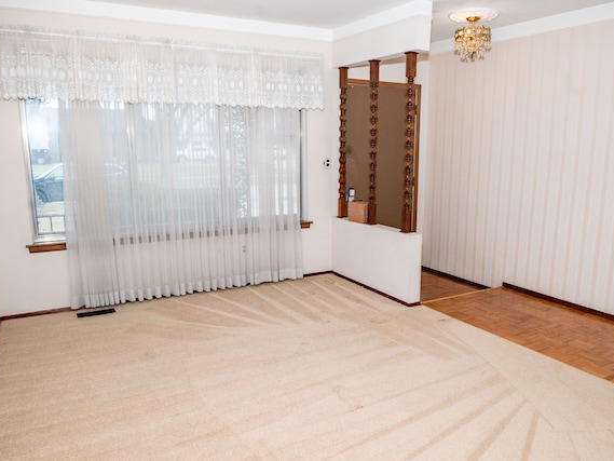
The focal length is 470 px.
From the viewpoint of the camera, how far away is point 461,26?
4606 mm

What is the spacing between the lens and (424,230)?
5846 mm

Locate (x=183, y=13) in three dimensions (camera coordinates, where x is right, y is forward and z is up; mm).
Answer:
(-1109, 4277, 1958)

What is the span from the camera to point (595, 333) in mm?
3665

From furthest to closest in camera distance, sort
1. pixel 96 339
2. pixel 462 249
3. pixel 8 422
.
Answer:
pixel 462 249
pixel 96 339
pixel 8 422

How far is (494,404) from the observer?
2.63m

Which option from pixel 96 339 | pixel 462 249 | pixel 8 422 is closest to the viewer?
pixel 8 422

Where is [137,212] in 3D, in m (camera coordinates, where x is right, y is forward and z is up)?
(-1.53, 4.30, 0.17)

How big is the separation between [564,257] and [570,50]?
6.05 feet

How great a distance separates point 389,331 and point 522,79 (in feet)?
9.19

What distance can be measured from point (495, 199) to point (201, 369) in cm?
343

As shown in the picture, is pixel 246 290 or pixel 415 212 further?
pixel 415 212

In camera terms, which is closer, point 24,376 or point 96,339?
point 24,376

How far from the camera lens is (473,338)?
355cm

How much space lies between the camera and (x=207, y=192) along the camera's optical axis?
4.59 m

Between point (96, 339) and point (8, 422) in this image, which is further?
point (96, 339)

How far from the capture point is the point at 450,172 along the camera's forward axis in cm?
540

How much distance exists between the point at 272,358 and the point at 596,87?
3463 mm

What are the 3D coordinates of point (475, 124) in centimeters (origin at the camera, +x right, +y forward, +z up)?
(182, 503, 114)

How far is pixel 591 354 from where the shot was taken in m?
3.28

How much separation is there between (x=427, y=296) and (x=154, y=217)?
9.16 feet

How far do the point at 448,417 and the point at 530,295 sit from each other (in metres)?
2.57

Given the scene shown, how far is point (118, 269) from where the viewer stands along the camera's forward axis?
4.33 m
